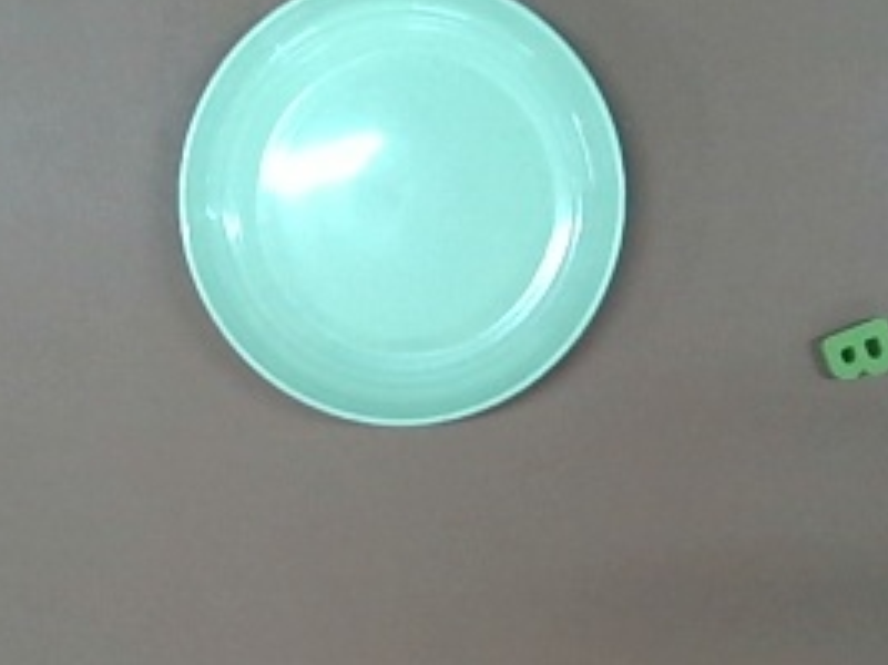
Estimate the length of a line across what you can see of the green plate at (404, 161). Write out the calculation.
True size ~ 19.8 cm
Edges: (181, 197), (623, 197)
Apparent size = 623 - 181 = 442 px
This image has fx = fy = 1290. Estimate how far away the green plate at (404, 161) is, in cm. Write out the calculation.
Depth = focal length * true size / apparent size = 1290 * 19.8 / 442 = 57.8 cm
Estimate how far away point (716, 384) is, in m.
0.605
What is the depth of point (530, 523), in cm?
62.2
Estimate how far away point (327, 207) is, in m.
0.595
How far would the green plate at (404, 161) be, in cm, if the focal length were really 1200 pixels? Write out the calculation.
Depth = focal length * true size / apparent size = 1200 * 19.8 / 442 = 53.8 cm
